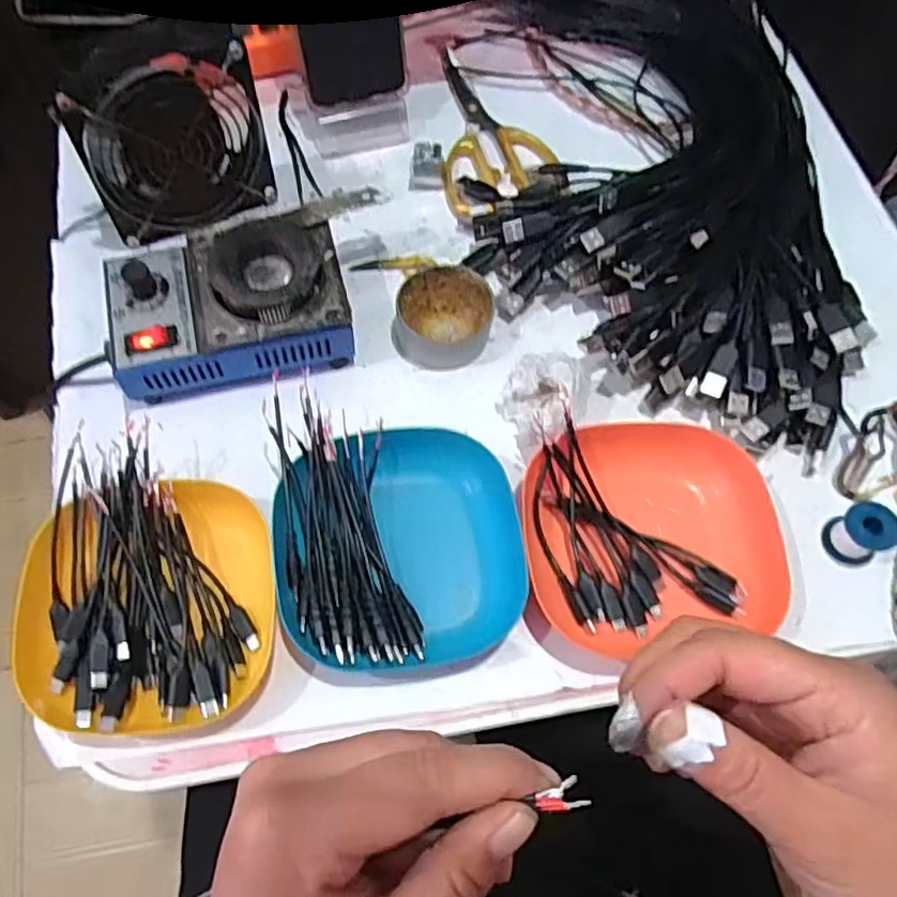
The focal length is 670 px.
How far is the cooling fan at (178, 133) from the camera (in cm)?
44.7
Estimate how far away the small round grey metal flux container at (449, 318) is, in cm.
45.0
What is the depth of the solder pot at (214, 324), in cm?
43.4
